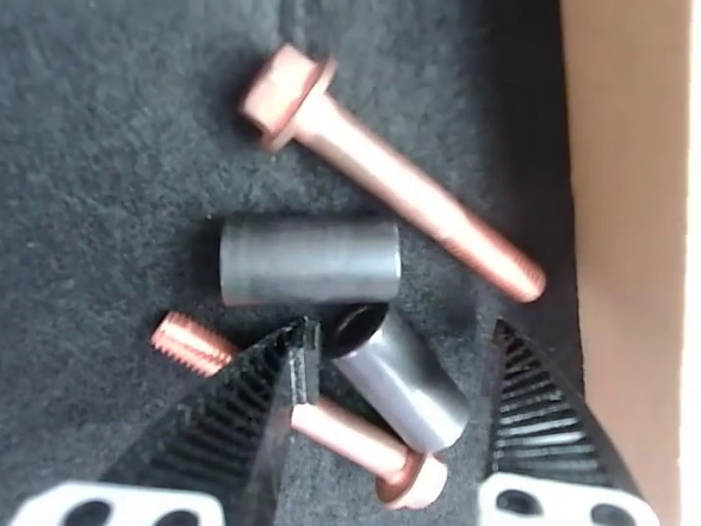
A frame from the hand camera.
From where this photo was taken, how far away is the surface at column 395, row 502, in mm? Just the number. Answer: 159
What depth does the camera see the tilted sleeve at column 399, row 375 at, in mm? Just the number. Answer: 145
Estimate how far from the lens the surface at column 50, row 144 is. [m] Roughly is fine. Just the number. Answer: 0.12
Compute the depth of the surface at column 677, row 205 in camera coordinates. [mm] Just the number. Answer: 114
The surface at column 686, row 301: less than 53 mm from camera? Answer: No
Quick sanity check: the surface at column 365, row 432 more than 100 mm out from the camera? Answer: Yes
